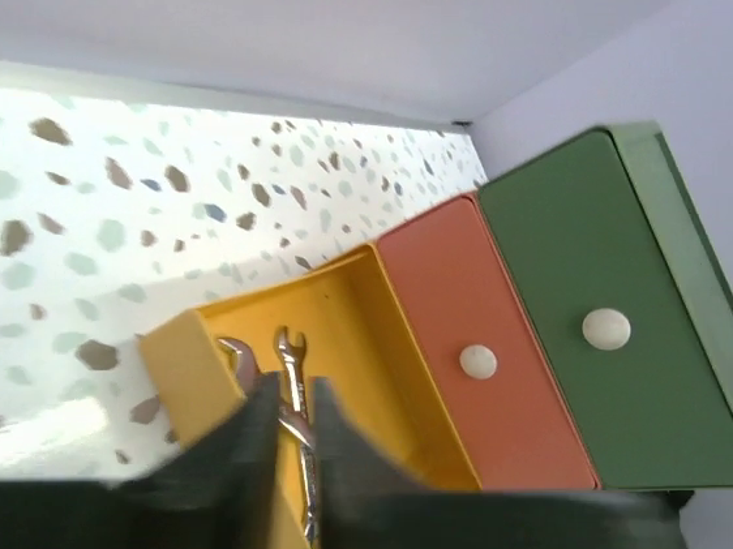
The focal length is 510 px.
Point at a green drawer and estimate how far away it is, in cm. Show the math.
Pixel: (595, 226)
Endpoints: (560, 146), (709, 485)
Size in pixels = √((709 - 560)² + (485 - 146)²) = 370 px
Physical size ≈ 18.3 cm
Depth = focal length × physical size / size in pixels = 510 × 18.3 / 370 = 25.2 cm
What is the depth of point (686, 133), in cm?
61.2
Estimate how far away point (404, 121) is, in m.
0.599
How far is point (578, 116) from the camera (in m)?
0.682
